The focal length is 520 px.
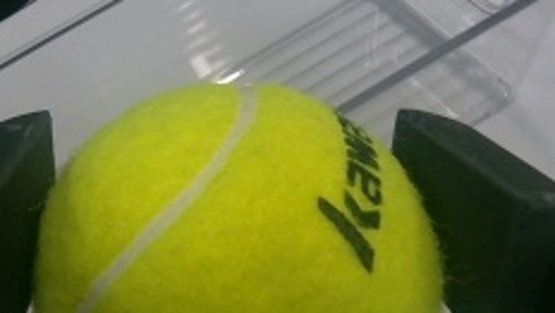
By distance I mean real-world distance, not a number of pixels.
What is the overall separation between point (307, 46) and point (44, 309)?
0.22 m

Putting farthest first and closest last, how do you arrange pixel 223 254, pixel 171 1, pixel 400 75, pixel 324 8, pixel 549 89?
pixel 324 8 → pixel 549 89 → pixel 171 1 → pixel 400 75 → pixel 223 254

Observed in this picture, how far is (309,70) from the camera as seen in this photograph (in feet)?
0.88

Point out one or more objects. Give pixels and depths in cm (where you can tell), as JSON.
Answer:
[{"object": "long clear plastic tray", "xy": [400, 27]}, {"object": "yellow tennis ball", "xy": [242, 266], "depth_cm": 6.5}]

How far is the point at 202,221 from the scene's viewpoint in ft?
0.22

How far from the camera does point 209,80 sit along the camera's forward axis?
0.27 meters

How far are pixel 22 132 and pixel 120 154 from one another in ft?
0.07

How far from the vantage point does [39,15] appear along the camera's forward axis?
31.0 cm

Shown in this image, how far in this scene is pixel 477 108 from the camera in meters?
0.24

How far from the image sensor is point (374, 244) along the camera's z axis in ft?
0.24

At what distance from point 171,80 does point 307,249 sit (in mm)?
218

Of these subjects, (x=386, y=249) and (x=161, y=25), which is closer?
(x=386, y=249)

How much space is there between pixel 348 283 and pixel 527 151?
0.19 meters

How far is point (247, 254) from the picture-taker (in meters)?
0.07

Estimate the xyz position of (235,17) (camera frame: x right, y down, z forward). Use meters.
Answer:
(-0.022, -0.072, 0.269)

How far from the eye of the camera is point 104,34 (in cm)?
21.3

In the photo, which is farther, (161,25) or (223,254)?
(161,25)

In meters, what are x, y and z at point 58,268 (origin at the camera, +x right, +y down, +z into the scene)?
(-0.032, 0.017, 0.072)
